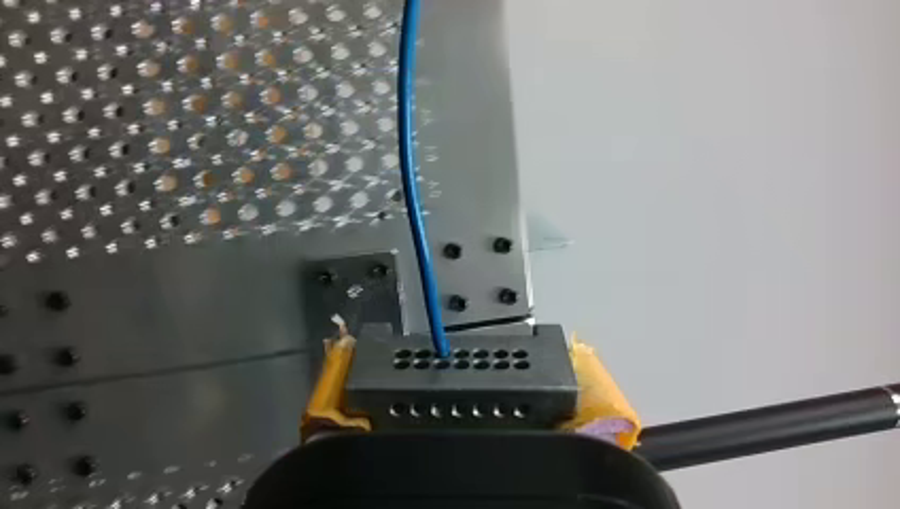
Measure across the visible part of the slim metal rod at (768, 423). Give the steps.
Real size ~ 2.8 cm
Endpoints: (766, 408), (774, 450)
Size in the image = sqrt((774 - 766)**2 + (450 - 408)**2) = 43 px
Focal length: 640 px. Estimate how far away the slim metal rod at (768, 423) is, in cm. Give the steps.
Distance = focal length * real size / size in the image = 640 * 2.8 / 43 = 41.7 cm
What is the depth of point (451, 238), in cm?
36.5
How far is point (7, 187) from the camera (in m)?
0.332
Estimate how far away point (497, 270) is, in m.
0.370
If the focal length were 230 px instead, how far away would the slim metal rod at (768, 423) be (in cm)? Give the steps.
Distance = focal length * real size / size in the image = 230 * 2.8 / 43 = 15.0 cm
